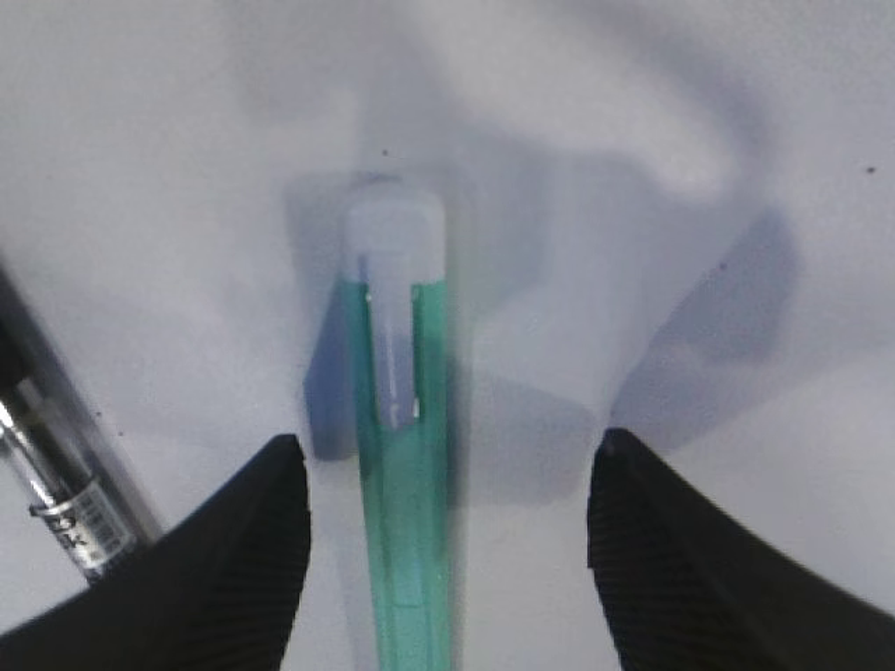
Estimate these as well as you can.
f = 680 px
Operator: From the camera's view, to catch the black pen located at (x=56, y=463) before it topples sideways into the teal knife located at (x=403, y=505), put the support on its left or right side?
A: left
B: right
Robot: B
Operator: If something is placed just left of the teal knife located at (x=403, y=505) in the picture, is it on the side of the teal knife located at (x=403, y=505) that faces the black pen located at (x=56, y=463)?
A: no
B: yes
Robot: B
